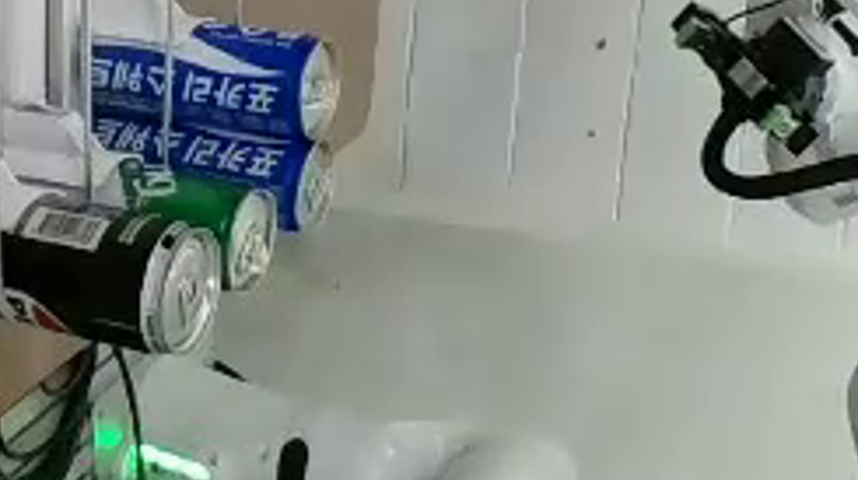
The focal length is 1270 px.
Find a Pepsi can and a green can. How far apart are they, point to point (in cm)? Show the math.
Pepsi can: pixel (267, 85), depth ≈ 61.2 cm
Green can: pixel (236, 211), depth ≈ 55.3 cm
Difference across the image ≈ 6.1 cm
Depth difference = 61.2 − 55.3 = 5.9 cm
Distance = √(difference across the image² + depth difference²) = √(6.1² + 5.9²) = 8.5 cm
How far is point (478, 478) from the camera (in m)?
1.02
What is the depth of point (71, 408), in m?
0.97
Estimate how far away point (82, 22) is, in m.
0.63
